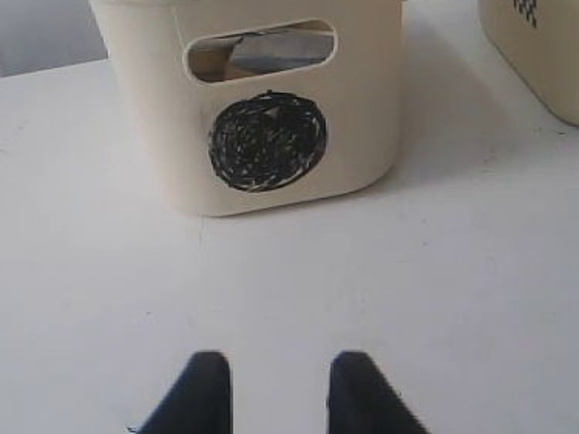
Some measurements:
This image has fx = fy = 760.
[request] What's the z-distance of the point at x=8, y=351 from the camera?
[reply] ~15.7 in.
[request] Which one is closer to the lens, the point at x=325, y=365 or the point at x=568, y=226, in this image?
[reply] The point at x=325, y=365.
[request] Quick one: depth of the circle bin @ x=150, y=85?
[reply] ~15.8 in.
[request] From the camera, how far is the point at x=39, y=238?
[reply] ~19.0 in.
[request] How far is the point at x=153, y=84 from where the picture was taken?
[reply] ~15.8 in.
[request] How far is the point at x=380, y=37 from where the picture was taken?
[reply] ~16.1 in.
